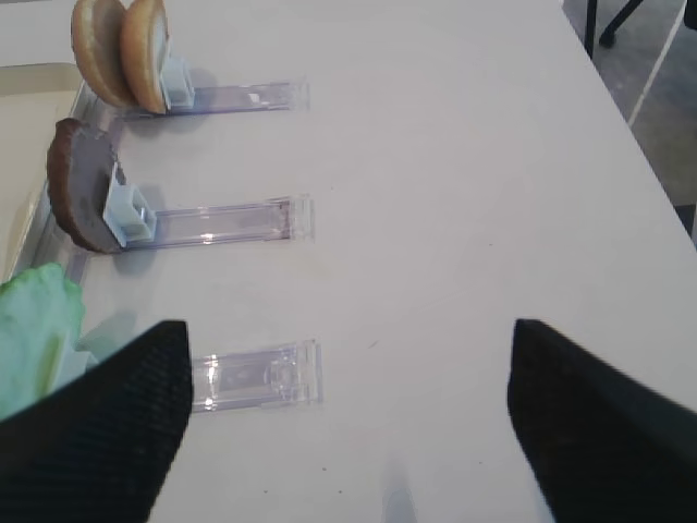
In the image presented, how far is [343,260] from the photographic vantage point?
382mm

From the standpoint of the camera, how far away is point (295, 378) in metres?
0.332

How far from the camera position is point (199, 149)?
0.456 meters

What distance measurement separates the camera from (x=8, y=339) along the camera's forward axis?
0.861 ft

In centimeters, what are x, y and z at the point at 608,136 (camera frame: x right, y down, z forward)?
(21.3, -9.0, 44.4)

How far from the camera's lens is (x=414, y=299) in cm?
36.1

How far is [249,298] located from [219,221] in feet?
0.243

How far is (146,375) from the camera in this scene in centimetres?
9.8

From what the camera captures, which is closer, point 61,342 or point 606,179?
point 61,342

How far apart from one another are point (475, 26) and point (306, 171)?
0.847 feet

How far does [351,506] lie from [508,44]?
44.3cm

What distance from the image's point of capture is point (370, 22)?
56.3 centimetres

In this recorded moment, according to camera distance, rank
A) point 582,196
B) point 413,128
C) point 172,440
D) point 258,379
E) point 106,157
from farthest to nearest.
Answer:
point 413,128 > point 582,196 > point 106,157 > point 258,379 > point 172,440

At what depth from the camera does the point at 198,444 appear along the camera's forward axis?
311mm

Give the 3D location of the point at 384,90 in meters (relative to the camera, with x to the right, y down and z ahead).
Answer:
(0.031, -0.143, 0.493)

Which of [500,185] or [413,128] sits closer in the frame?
[500,185]

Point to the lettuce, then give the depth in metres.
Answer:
(38,327), 0.284 metres

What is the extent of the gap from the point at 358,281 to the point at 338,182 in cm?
9.6
